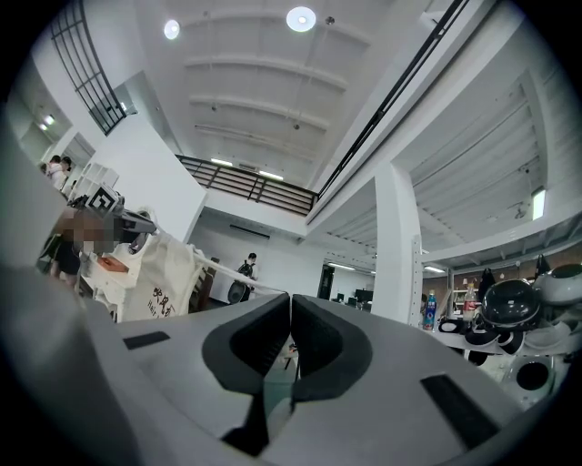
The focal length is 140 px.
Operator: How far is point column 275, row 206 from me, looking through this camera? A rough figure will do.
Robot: 11ft.
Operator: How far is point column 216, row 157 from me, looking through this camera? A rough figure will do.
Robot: 20ft.
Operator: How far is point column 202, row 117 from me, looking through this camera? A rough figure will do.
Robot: 13ft.
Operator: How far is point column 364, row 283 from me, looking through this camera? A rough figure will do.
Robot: 20ft.
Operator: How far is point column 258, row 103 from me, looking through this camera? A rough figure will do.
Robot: 11ft.
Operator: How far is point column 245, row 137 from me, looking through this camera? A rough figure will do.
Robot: 16ft.
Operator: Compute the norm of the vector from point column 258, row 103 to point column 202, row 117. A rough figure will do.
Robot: 9ft.
